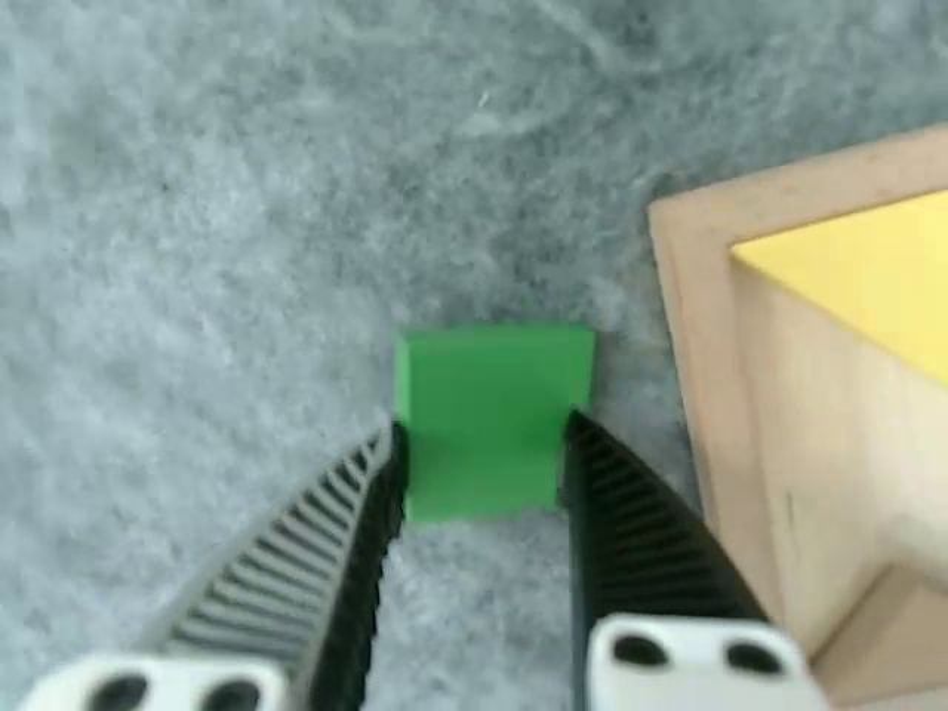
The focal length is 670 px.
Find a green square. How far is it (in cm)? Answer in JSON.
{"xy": [485, 393], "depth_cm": 10.9}
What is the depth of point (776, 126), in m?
0.10
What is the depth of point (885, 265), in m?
0.11
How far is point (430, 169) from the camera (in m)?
0.11
